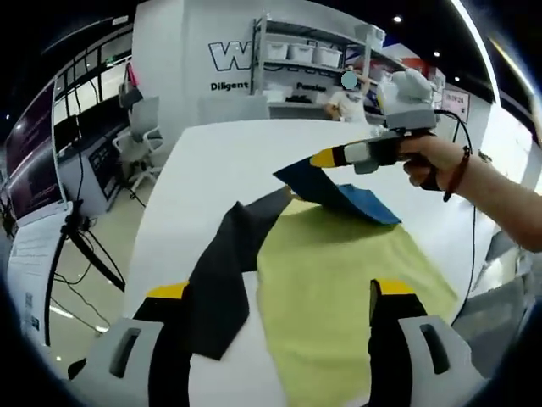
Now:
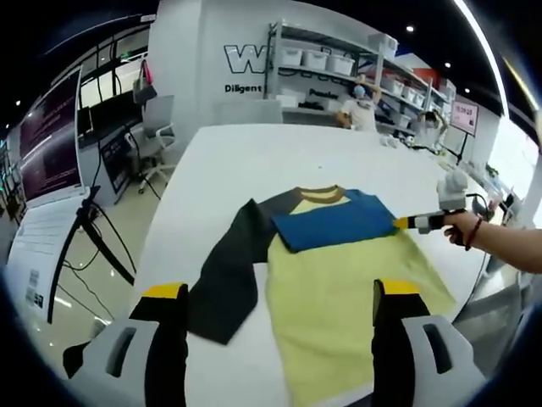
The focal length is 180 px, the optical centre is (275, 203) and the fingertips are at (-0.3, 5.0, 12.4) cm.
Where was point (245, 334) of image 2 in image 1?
[238, 348]
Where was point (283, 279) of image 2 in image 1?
[275, 286]
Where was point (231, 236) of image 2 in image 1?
[218, 242]
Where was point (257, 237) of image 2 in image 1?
[246, 243]
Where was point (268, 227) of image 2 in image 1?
[256, 231]
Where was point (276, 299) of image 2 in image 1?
[268, 309]
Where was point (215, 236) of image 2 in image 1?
[203, 244]
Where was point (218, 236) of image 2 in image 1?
[205, 243]
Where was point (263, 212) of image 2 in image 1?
[251, 215]
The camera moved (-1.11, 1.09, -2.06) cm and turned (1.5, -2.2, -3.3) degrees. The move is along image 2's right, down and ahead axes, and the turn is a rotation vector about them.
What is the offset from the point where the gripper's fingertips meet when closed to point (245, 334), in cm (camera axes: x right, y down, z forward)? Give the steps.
In image 1: (238, 348)
Lens distortion: too large to triangulate
Estimated depth ~ 19.1 cm
Right of the camera ~ -4.0 cm
Down from the camera ~ 17.4 cm
From the fingertips = (right, down, depth) - fingertips = (-4.0, 17.4, 19.1) - (-0.3, 5.0, 12.4) = (-3.7, 12.4, 6.7) cm
Is that point where the fingertips would close? no
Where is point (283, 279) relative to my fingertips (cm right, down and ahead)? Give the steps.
In image 1: (275, 286)
Lens distortion: too large to triangulate
Estimated depth ~ 26.4 cm
Right of the camera ~ 1.3 cm
Down from the camera ~ 11.9 cm
From the fingertips = (right, down, depth) - fingertips = (1.3, 11.9, 26.4) - (-0.3, 5.0, 12.4) = (1.6, 6.9, 14.0) cm
Is that point where the fingertips would close? no
